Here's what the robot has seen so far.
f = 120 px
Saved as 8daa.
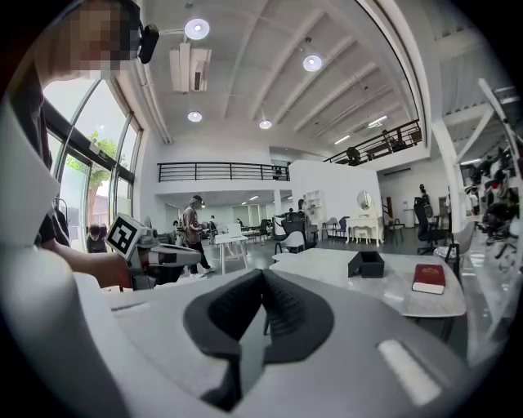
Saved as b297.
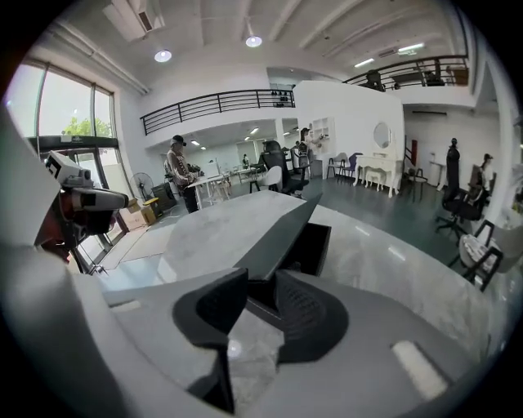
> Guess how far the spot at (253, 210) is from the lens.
64 cm
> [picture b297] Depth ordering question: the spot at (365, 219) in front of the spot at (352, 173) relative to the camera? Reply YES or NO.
YES
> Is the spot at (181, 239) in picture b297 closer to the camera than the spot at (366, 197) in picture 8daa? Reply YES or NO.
YES
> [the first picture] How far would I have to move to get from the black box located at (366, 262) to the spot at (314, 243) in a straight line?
191 cm
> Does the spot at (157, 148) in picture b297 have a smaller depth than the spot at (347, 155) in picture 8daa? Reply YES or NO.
YES
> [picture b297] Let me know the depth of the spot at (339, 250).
30 cm
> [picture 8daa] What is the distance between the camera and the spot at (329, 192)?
434 cm
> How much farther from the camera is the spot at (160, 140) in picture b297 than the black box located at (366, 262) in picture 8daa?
287 cm
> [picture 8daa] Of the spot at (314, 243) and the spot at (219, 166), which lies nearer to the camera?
the spot at (314, 243)
